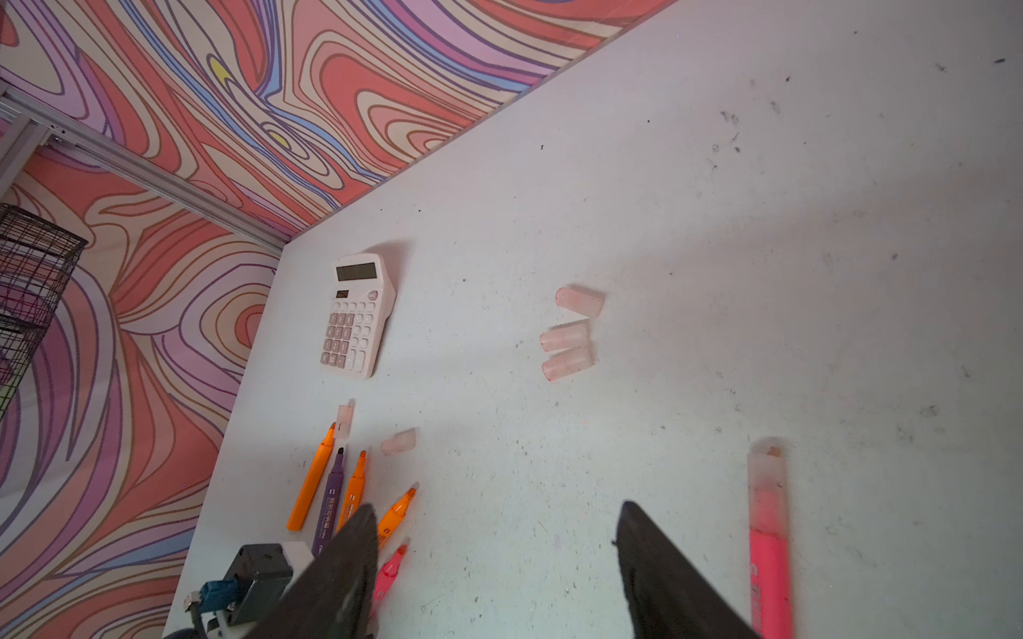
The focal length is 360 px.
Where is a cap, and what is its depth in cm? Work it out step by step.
Location: (568, 334)
Opposite edges: (540, 343), (590, 331)
Apparent size = √((590 − 540)² + (343 − 331)²) = 51 px
True size ≈ 4.0 cm
Depth = focal length × true size / apparent size = 360 × 4.0 / 51 = 28.2 cm
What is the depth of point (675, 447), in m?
0.220
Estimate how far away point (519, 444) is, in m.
0.283
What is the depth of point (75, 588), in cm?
52.8
